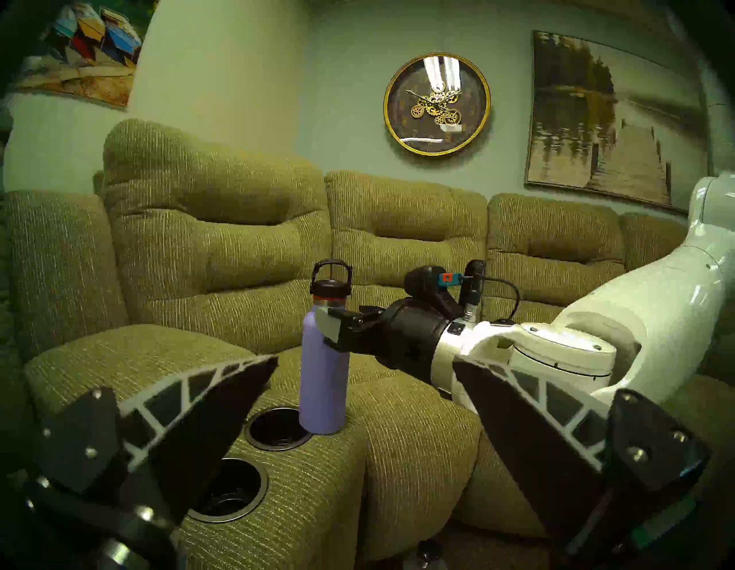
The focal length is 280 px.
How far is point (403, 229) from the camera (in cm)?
114.9
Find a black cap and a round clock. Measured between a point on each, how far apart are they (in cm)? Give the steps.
Black cap: at (322, 288), depth: about 37.4 cm
Round clock: at (437, 96), depth: about 145.7 cm
Difference in the image plane: about 115.0 cm
Depth difference = 145.7 - 37.4 = 108.3 cm
Straight-line distance = sqrt(difference in the image plane^2 + depth difference^2) = sqrt(115.0^2 + 108.3^2) = 158.0 cm
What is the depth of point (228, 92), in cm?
120.7
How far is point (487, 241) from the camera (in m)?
1.187
